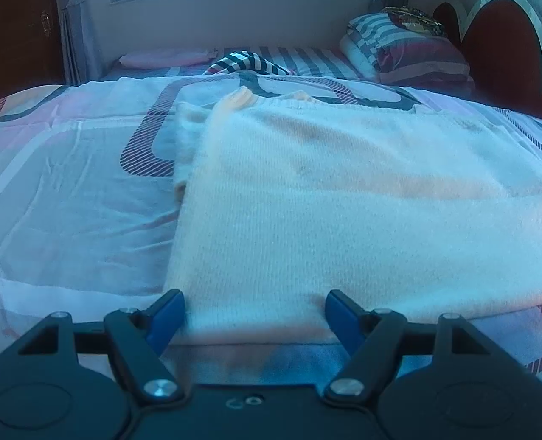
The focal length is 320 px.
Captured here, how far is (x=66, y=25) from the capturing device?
4.142 feet

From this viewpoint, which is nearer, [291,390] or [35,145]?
[291,390]

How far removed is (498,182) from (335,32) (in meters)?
1.754

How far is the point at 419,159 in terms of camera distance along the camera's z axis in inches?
10.42

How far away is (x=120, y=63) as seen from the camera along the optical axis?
139.8cm

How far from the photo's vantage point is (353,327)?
11.0cm

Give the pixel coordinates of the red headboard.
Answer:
(518, 49)

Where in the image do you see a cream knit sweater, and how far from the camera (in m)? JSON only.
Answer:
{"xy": [348, 206], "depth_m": 0.206}

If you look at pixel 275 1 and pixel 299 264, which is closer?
pixel 299 264

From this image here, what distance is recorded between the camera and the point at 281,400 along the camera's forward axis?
2.27 inches

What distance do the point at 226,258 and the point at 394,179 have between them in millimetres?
149

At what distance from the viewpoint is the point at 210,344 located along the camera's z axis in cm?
13.8

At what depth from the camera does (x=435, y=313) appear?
0.141 meters

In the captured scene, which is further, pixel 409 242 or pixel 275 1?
pixel 275 1

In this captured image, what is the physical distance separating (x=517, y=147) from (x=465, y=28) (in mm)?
1510

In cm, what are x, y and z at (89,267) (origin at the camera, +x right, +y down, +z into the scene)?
(-10.4, 2.7, 16.0)

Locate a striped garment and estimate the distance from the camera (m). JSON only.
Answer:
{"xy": [246, 62], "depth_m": 0.825}

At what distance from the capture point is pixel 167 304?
0.119 meters

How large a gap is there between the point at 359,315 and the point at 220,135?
207 mm

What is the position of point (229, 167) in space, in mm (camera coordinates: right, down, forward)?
(-31, -39, 233)
